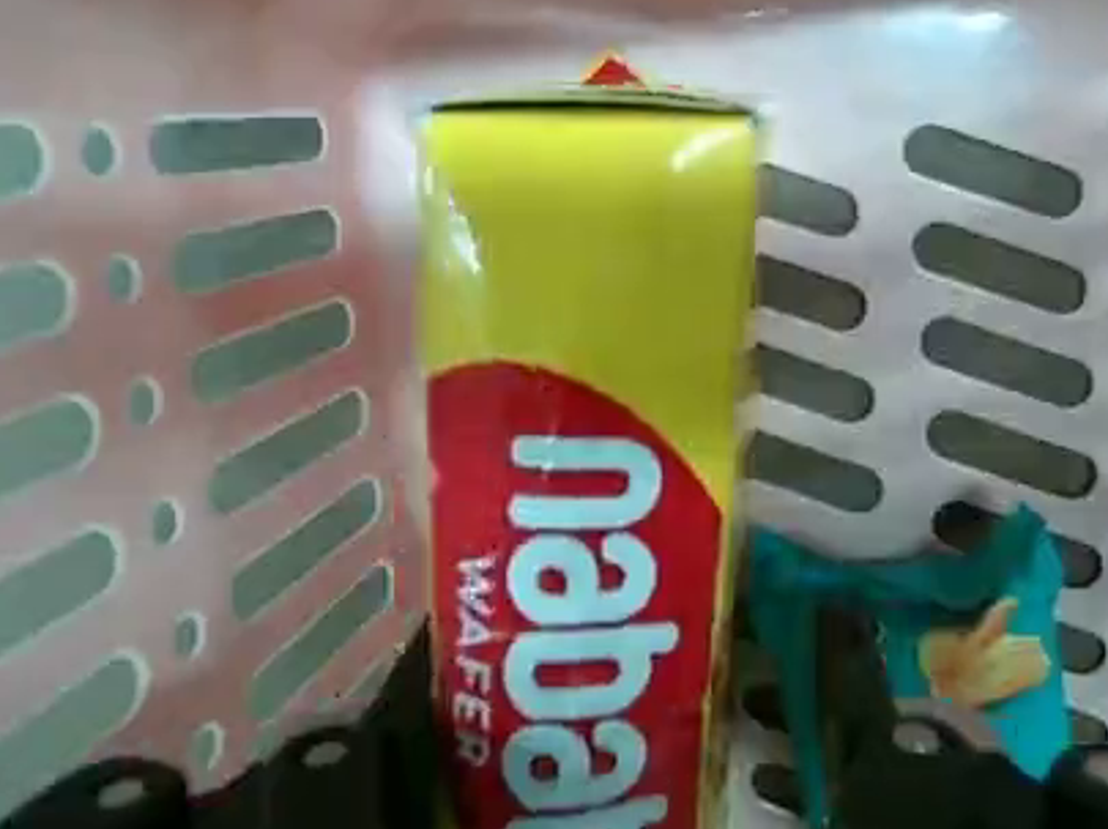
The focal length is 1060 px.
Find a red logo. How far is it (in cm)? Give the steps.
Position in the image: (575, 532)
Edges: (440, 642), (710, 634)
Size in pixels = √((710 - 440)² + (642 - 634)²) = 270 px
True size ≈ 2.8 cm
Depth = focal length · true size / size in pixels = 1060 · 2.8 / 270 = 11.0 cm
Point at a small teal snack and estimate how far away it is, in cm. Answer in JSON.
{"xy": [964, 616], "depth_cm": 17.5}
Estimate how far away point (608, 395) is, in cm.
9.9
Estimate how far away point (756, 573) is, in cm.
20.3
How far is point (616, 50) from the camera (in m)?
0.200
